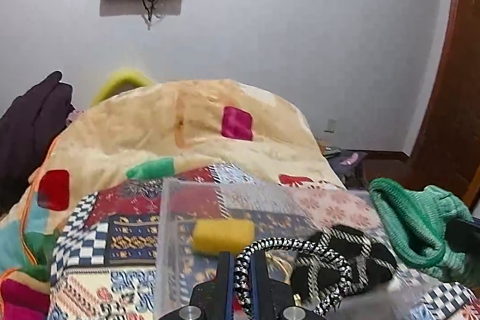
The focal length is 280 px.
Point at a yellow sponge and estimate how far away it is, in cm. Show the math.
Location: (217, 235)
Endpoints: (192, 237), (254, 237)
Apparent size = 254 - 192 = 62 px
Physical size ~ 6.5 cm
Depth = focal length * physical size / apparent size = 280 * 6.5 / 62 = 29.4 cm
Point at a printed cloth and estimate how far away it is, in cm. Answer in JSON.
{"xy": [166, 129], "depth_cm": 63.0}
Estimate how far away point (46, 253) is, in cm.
37.3
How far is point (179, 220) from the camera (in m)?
0.305
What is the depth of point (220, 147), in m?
0.608
